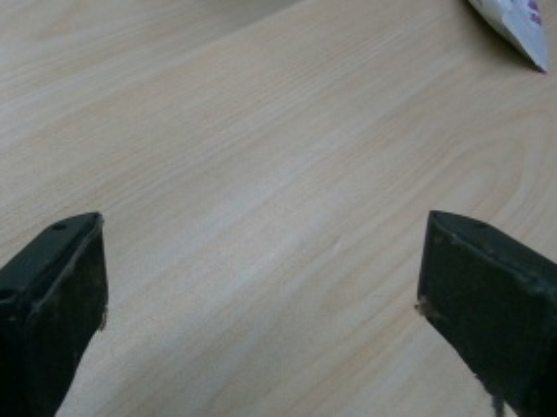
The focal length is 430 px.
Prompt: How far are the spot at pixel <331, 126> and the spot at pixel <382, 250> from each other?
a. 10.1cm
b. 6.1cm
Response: b. 6.1cm

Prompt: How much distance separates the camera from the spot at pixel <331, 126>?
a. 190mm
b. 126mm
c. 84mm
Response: a. 190mm

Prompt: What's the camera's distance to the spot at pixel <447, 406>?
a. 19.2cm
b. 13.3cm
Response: b. 13.3cm

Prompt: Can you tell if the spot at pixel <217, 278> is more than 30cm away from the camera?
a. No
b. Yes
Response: a. No

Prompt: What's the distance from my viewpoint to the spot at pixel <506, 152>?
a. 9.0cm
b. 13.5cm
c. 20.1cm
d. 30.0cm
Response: c. 20.1cm

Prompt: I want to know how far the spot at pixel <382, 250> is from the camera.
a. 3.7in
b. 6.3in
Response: b. 6.3in

